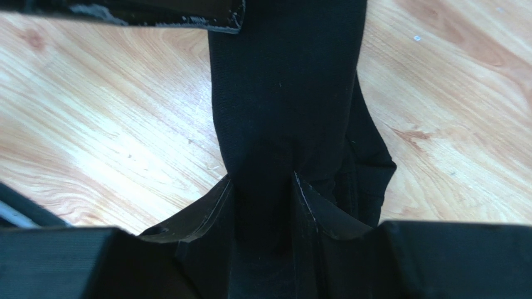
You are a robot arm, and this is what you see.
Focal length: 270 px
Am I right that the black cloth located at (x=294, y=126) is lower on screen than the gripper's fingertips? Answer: no
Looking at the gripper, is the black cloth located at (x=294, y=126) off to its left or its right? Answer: right
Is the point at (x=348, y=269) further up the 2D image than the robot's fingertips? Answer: no
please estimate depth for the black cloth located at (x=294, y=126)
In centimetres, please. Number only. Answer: 14
